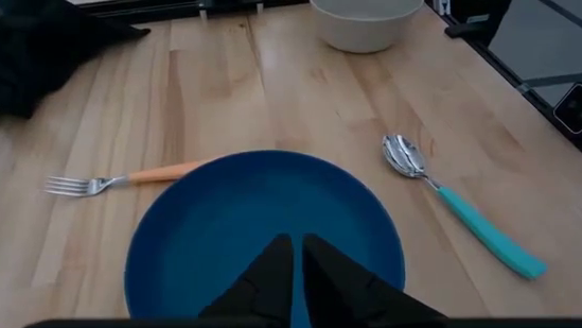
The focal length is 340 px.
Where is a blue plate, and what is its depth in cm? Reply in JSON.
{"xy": [260, 194], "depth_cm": 32.3}
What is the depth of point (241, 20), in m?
0.628
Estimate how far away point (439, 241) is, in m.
0.301
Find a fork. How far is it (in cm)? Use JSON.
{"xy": [59, 186], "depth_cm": 36.9}
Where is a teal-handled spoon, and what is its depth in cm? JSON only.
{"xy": [404, 157], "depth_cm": 36.1}
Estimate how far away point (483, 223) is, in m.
0.306
